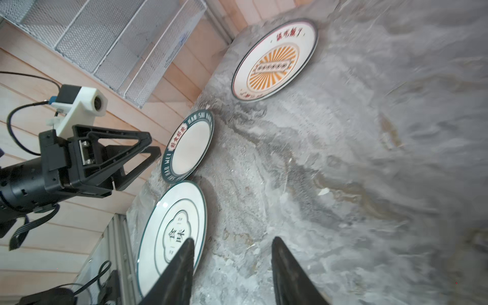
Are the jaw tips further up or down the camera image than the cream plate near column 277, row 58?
Down
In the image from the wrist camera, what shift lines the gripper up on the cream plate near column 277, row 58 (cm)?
Right: 10.5 centimeters; up: 8.7 centimeters
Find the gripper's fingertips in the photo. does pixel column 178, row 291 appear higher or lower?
Lower
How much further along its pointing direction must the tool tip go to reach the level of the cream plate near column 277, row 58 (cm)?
35.9 centimeters
